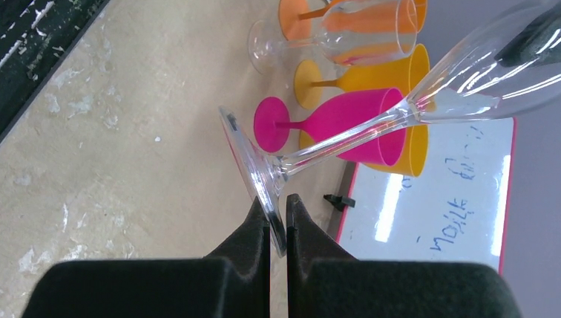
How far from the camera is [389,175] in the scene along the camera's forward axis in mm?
592

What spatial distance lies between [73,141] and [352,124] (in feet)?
0.803

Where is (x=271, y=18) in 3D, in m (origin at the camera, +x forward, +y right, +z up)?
(0.419, -0.012, 0.181)

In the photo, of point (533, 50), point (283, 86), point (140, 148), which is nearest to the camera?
point (533, 50)

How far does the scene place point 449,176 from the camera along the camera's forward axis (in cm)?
60.2

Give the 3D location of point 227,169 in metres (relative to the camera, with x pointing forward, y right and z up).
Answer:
(0.383, -0.063, -0.013)

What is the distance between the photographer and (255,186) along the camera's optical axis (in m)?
0.122

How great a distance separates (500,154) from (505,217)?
0.125 metres

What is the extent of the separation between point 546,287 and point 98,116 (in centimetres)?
74.7

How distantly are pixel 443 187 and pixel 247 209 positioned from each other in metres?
0.389

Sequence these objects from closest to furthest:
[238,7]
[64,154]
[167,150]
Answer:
[64,154] < [167,150] < [238,7]

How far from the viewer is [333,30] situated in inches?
12.63

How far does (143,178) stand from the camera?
30.1 centimetres

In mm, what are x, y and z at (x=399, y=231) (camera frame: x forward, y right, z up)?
(561, 209, -127)

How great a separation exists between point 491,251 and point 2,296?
671 millimetres

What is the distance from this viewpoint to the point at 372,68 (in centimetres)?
39.3

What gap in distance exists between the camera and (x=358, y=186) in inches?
22.80

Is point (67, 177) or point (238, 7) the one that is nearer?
point (67, 177)

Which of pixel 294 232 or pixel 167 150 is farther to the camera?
pixel 167 150

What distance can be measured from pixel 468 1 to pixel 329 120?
1.991 feet

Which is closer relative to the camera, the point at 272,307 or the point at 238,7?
the point at 272,307

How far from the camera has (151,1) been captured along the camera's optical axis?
0.294m

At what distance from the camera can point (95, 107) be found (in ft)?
0.864
